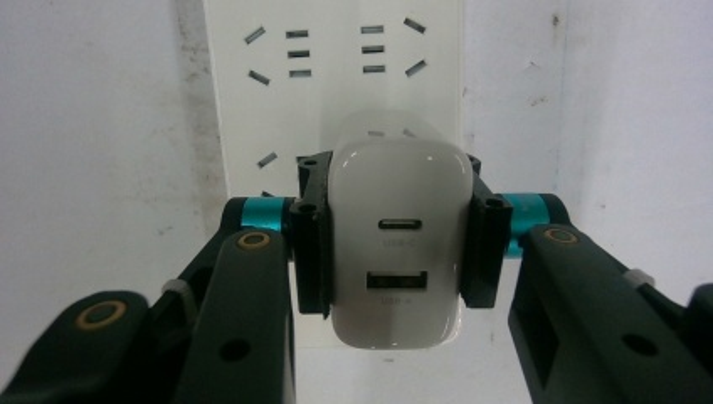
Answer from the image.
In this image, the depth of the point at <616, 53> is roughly 5.8 inches.
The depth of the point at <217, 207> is 6.4 inches.
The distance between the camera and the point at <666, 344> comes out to 2.0 inches.
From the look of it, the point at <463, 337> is 6.9 inches from the camera.
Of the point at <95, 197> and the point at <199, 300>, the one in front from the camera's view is the point at <199, 300>.
